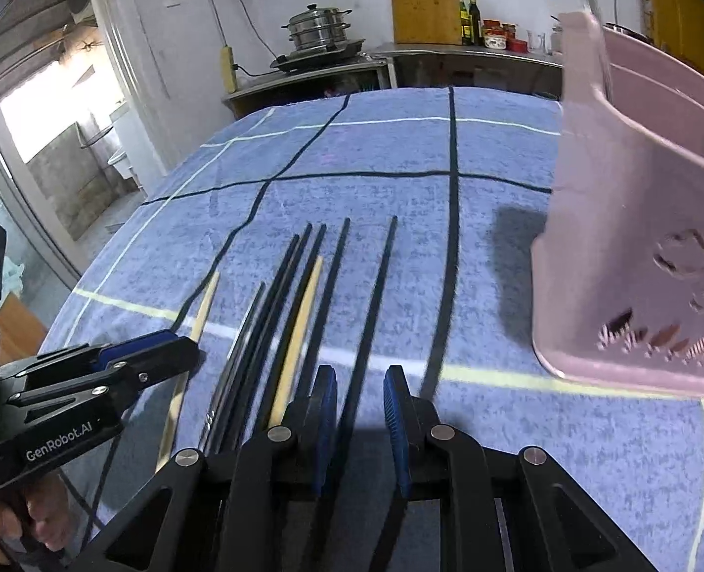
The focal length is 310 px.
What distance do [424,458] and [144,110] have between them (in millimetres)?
1390

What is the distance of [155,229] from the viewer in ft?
0.905

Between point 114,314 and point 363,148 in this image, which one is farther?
point 363,148

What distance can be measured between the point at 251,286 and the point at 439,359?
122 mm

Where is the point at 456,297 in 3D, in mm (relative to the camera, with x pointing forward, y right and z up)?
(149, 53, -6)

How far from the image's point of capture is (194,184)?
0.331 m

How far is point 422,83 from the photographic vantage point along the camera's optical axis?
3.744 ft

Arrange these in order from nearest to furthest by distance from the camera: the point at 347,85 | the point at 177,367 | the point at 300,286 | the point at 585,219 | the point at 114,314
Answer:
1. the point at 585,219
2. the point at 177,367
3. the point at 300,286
4. the point at 114,314
5. the point at 347,85

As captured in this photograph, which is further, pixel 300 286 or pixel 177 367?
pixel 300 286

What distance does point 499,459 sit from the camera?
6.6cm

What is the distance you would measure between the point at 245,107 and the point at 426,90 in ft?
3.749

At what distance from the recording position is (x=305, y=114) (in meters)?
0.417

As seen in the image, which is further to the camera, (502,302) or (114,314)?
(114,314)

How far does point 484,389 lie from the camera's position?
11.5 cm

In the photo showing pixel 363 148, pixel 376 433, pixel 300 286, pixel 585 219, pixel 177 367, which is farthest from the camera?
pixel 363 148

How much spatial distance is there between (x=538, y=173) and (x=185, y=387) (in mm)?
298

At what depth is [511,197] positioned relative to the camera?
0.629 feet

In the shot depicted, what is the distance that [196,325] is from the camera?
17.6cm

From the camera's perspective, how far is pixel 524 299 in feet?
0.455

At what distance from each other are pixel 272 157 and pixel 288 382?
0.271 metres

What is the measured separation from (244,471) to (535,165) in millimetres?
287

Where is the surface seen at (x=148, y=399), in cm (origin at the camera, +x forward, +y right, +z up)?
(14.5, -12.4, -6.7)

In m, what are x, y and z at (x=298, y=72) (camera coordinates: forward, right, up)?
(0.989, -0.215, 0.856)
